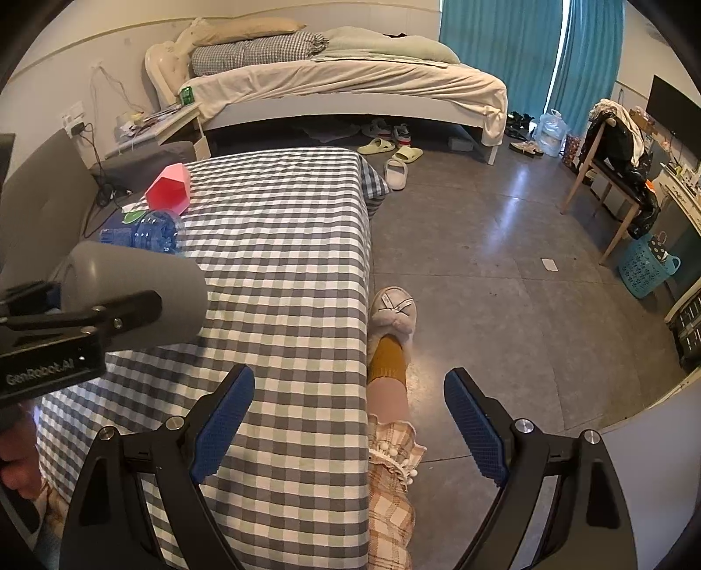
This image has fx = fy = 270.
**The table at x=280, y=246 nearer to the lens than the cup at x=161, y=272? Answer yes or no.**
no

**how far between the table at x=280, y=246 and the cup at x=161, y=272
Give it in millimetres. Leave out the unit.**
149

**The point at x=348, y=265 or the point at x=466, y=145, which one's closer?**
point at x=348, y=265

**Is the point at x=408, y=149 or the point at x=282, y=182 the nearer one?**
point at x=282, y=182

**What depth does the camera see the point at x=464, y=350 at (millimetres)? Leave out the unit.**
748

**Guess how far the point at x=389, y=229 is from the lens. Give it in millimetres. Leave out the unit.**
1056

